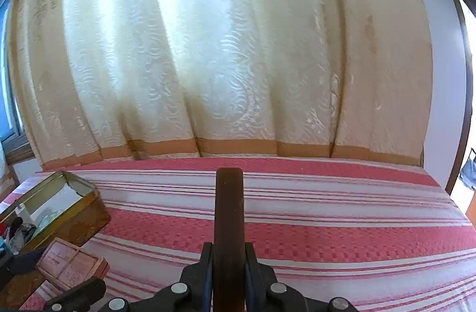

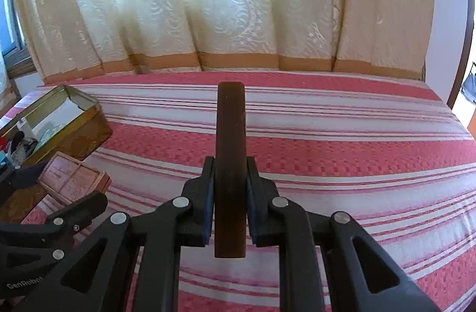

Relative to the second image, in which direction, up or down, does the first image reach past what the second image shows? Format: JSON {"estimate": "up"}
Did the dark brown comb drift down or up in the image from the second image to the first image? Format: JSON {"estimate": "down"}
